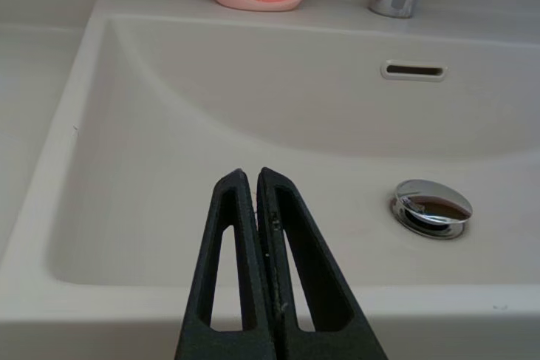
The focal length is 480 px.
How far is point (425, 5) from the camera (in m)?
0.533
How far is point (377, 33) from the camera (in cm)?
44.1
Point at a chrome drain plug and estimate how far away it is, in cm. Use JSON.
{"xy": [431, 207], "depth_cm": 41.0}
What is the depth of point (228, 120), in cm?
45.3
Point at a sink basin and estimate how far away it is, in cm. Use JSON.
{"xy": [525, 310], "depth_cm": 18.1}
